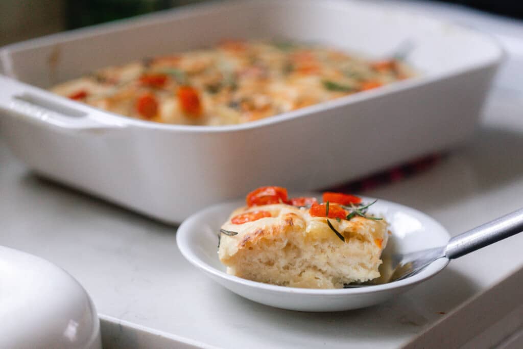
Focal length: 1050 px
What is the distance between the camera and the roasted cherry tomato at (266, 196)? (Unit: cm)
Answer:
59.0
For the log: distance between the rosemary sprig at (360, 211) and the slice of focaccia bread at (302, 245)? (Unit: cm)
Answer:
4.4
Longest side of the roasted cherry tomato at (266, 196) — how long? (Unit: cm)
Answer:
2.3
